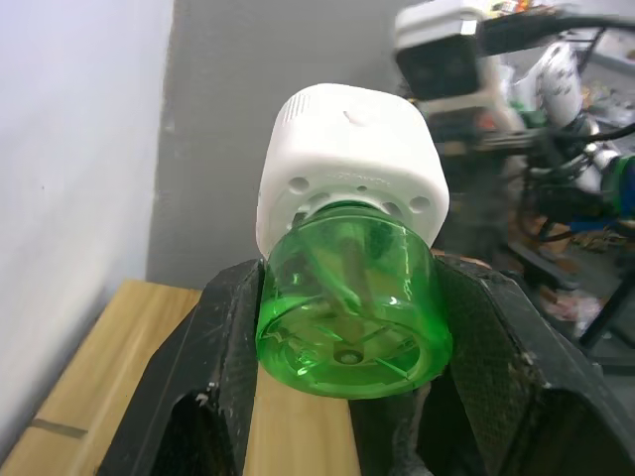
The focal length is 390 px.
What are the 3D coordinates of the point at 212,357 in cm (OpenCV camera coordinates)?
(-1.7, 1.9, 6.3)

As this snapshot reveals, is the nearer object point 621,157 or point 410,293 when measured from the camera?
point 410,293

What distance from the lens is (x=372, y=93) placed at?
117 millimetres

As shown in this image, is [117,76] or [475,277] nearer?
[475,277]

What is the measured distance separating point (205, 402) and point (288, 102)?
8.9cm

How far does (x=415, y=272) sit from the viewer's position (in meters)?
0.087

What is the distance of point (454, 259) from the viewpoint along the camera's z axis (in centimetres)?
9.1

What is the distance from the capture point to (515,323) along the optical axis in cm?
6.6

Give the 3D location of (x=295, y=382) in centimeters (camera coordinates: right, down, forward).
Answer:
(-0.6, 3.5, 9.5)

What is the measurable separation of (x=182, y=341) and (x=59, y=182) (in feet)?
1.093

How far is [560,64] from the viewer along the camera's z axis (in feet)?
0.941

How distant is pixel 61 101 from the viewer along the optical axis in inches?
12.19

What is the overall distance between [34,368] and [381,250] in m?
0.373

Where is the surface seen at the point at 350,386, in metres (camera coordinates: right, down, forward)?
(0.008, 0.036, 0.095)

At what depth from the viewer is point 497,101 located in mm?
203

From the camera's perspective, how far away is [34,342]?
32.7cm

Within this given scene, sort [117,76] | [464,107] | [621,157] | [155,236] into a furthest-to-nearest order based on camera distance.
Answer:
[155,236], [117,76], [621,157], [464,107]

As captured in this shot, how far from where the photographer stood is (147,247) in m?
0.703

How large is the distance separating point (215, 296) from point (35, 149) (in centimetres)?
28.8

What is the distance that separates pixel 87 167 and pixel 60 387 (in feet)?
0.711

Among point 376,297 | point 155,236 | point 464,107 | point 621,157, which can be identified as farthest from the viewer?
point 155,236

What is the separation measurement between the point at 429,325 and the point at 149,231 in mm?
700

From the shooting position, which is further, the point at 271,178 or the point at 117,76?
the point at 117,76
